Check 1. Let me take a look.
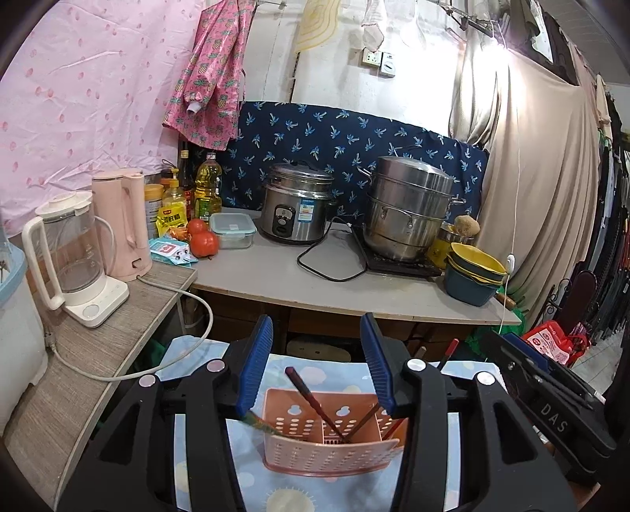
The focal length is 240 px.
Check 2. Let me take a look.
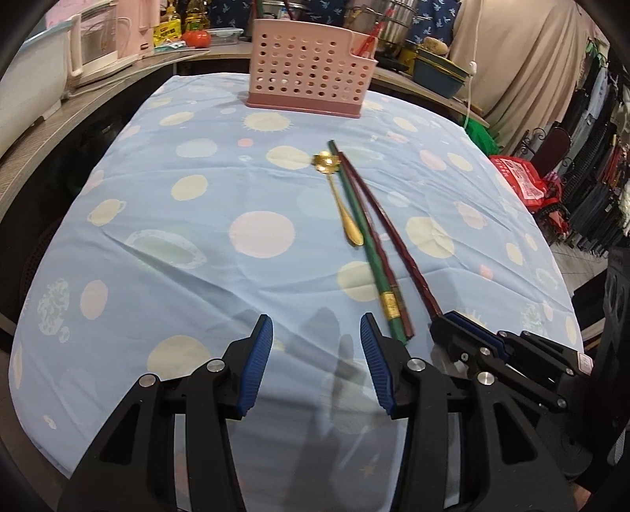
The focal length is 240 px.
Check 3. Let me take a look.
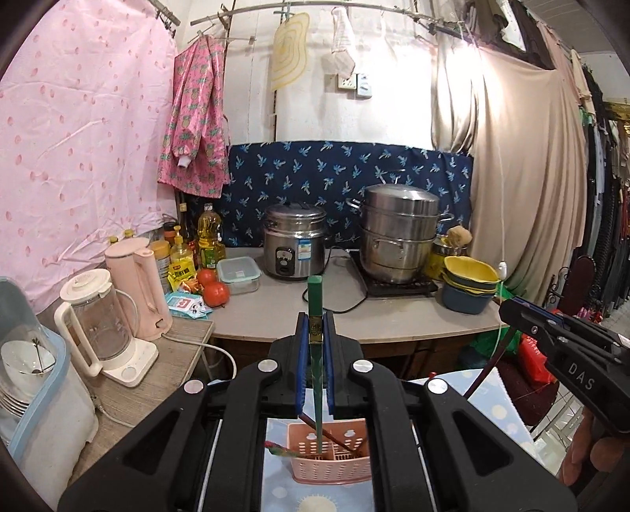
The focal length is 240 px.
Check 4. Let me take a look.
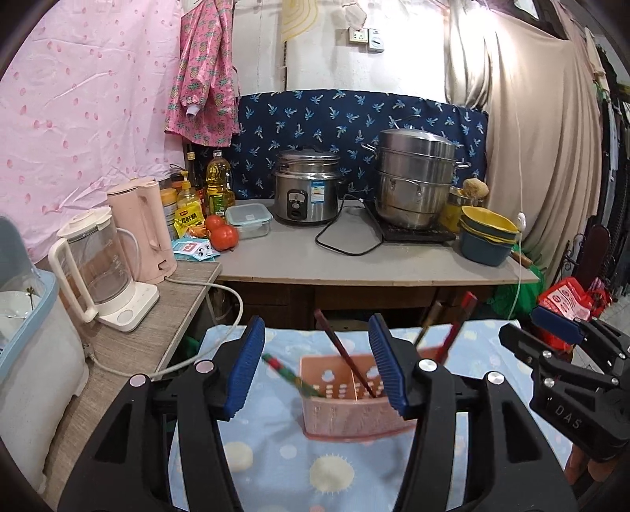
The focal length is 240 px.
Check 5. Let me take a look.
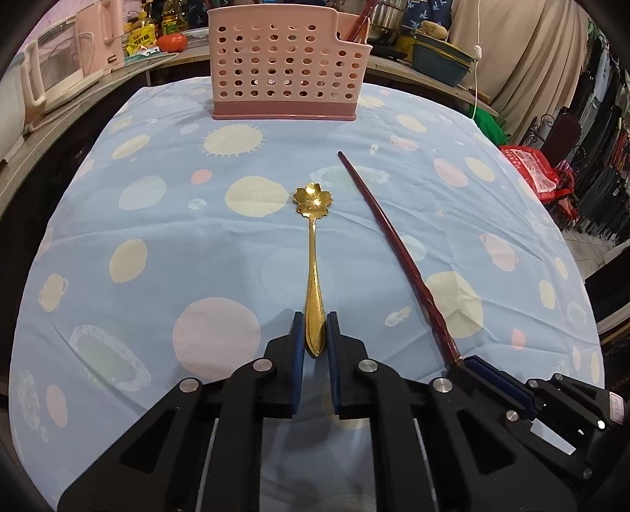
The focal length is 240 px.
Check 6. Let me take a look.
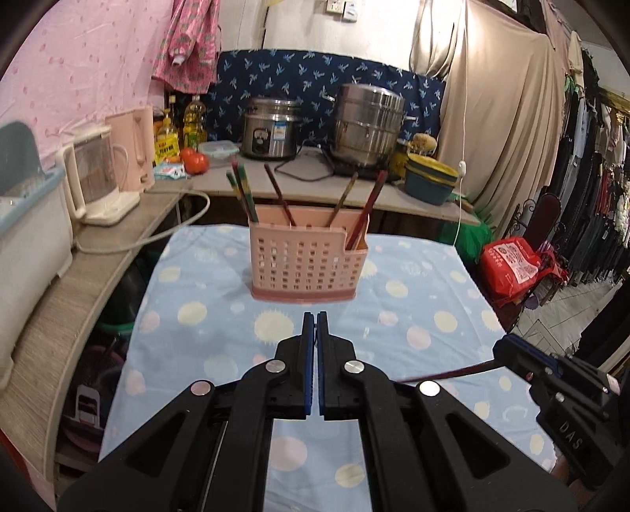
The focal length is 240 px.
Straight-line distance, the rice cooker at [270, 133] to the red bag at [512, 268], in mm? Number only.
1195
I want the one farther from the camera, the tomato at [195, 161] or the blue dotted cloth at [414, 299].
tomato
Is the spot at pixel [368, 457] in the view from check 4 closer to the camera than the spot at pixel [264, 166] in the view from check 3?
Yes.
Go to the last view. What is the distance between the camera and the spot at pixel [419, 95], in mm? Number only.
954
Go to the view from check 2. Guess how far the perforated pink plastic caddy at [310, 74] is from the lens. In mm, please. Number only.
281
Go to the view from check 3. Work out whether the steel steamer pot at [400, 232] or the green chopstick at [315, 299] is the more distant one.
steel steamer pot
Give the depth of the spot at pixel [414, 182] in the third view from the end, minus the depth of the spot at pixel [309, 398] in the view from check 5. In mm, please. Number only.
571
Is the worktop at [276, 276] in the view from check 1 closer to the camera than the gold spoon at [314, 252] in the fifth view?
No.
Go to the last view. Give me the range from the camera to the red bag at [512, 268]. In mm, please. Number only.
838
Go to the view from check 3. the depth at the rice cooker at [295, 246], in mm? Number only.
843
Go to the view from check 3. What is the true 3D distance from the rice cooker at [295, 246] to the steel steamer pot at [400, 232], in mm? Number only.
357
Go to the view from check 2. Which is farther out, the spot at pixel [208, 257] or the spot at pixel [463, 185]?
spot at pixel [463, 185]
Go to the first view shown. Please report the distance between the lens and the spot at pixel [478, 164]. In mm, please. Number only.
912
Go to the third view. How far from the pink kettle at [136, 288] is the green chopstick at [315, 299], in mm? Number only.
537
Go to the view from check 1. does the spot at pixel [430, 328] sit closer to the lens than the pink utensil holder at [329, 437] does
No.
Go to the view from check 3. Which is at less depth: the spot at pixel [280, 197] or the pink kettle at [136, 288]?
pink kettle at [136, 288]
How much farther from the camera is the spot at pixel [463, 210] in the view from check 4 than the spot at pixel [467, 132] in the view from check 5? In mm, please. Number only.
345
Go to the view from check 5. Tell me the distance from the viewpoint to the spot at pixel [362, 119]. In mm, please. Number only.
280
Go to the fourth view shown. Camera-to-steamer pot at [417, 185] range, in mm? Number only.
678
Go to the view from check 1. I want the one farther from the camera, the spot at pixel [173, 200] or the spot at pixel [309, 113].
spot at pixel [309, 113]
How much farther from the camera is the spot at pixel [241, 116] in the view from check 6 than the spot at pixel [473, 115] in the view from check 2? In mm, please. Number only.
406
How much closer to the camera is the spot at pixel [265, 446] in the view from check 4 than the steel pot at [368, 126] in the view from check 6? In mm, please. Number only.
500
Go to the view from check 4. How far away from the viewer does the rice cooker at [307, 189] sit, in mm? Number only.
790
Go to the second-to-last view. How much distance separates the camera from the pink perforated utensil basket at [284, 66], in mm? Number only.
204
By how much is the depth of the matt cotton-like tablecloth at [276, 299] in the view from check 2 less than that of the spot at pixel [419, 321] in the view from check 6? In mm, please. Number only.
253
